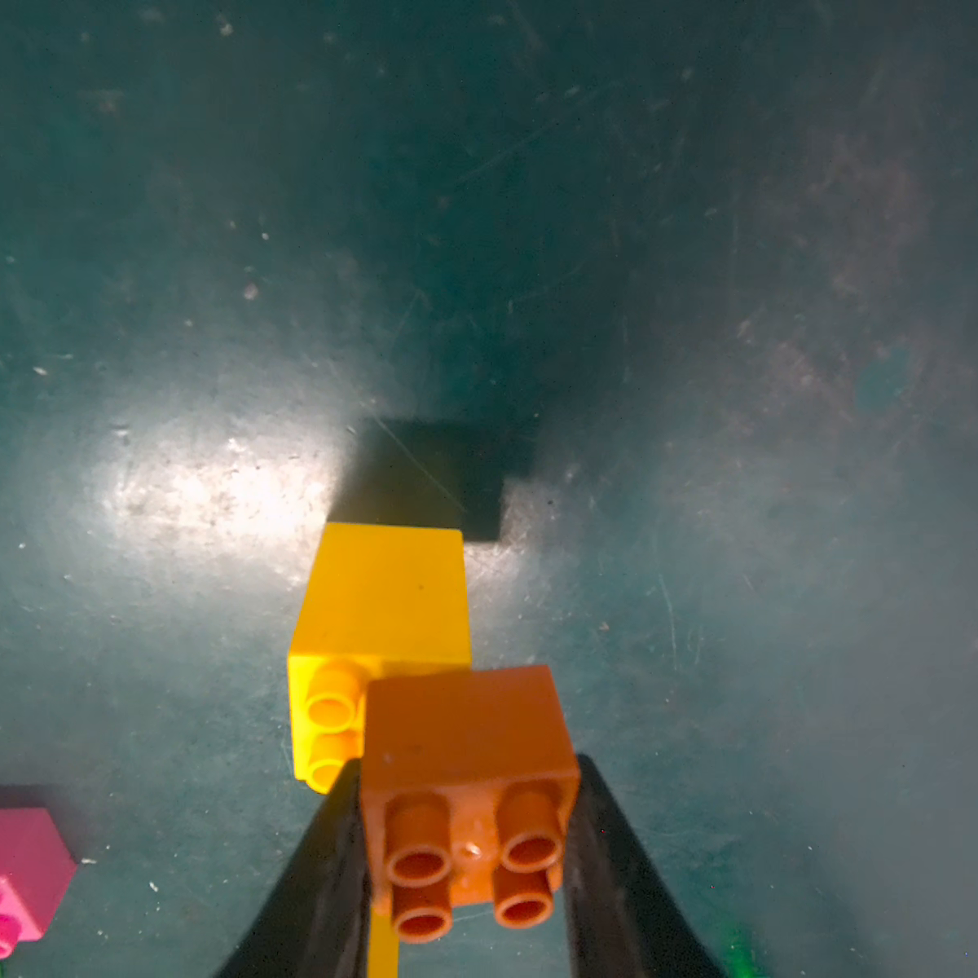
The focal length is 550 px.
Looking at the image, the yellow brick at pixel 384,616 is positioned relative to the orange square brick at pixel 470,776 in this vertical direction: up.
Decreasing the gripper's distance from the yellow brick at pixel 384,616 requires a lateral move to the left.
